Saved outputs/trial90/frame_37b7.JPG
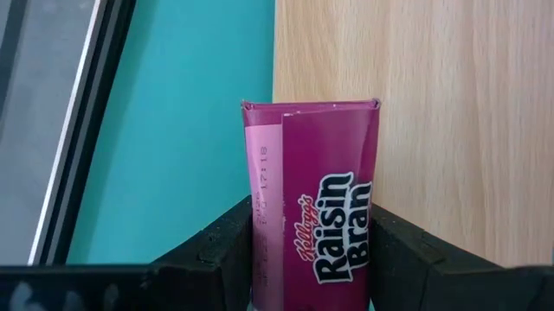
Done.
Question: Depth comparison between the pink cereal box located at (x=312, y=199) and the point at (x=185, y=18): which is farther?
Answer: the point at (x=185, y=18)

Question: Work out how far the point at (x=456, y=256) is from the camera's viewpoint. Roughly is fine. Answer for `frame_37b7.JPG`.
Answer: 61 mm

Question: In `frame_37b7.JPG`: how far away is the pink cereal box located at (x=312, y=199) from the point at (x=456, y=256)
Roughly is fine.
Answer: 35 mm

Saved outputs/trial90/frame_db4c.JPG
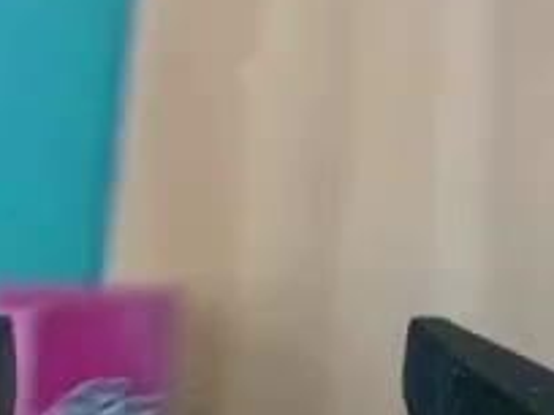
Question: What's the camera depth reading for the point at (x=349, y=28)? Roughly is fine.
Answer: 326 mm

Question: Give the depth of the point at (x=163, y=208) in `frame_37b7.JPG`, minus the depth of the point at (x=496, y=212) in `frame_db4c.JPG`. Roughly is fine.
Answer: -68 mm

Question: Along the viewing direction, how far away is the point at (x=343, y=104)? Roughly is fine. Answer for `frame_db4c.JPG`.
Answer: 321 mm

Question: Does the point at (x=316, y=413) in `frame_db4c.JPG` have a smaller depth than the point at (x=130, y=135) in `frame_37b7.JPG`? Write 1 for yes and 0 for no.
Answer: 0

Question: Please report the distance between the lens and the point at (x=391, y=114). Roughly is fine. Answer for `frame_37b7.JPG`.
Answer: 194 mm

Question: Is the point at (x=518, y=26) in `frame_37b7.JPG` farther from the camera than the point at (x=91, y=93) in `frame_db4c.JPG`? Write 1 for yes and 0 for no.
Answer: 0

